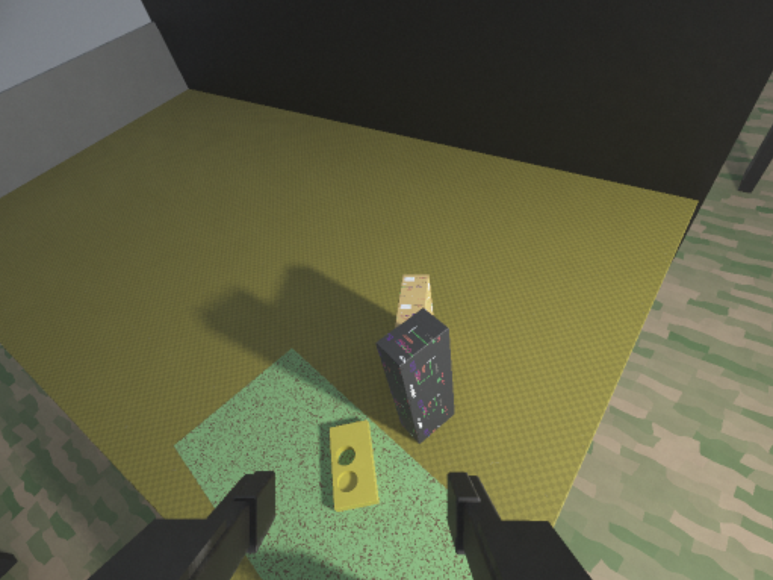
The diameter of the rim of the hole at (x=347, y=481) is 1.3 in.
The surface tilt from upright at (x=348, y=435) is 90 deg.
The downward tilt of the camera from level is 47 deg.
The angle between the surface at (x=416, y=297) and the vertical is 89 deg.
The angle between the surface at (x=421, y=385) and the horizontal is 90 deg.
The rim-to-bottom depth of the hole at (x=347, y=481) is 0.4 in.
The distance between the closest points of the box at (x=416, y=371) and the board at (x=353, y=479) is 2.1 in.
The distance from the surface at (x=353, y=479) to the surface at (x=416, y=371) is 9.7 in.
